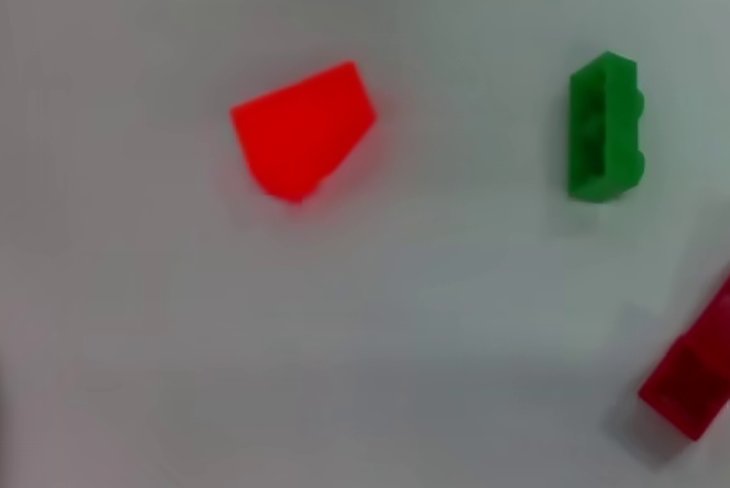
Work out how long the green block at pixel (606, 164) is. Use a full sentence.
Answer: From one end to the other, the green block at pixel (606, 164) is roughly 3.3 cm.
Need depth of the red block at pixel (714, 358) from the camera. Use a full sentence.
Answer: From where the picture was taken, the red block at pixel (714, 358) is about 20.8 cm away.
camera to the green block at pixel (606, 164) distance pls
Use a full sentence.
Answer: Relative to the camera, the green block at pixel (606, 164) sits at a depth of 21.9 cm.
